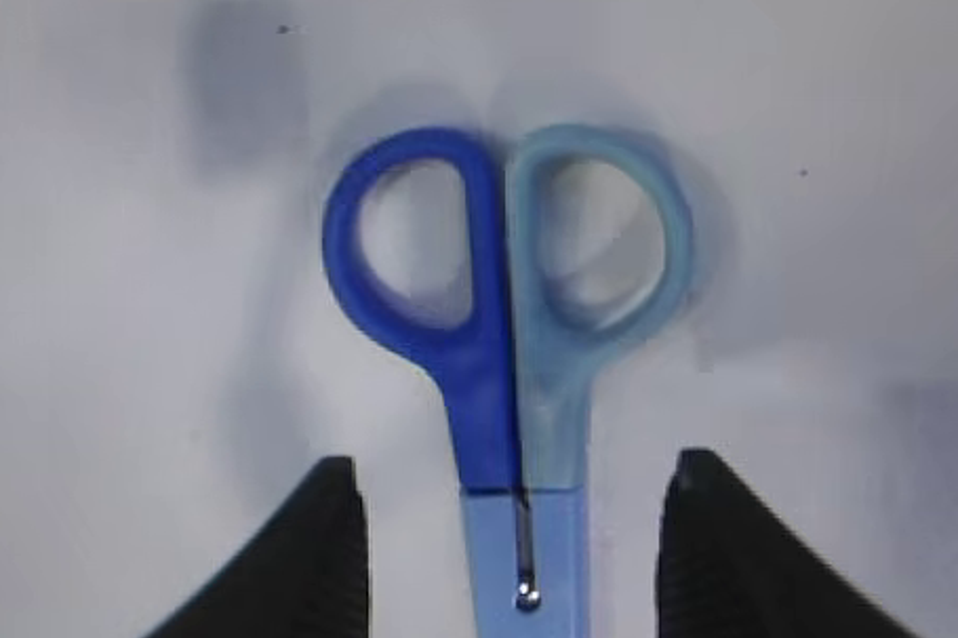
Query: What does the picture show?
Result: A pair of scissors with one dark blue and one light blue handle lies on a pale surface, between two black gripper fingers.
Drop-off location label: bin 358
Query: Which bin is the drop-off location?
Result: Bin 358
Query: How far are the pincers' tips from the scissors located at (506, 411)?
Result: 3.1 cm
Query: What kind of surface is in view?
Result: A plain whitish surface
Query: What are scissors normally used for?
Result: They are used for cutting things such as paper.
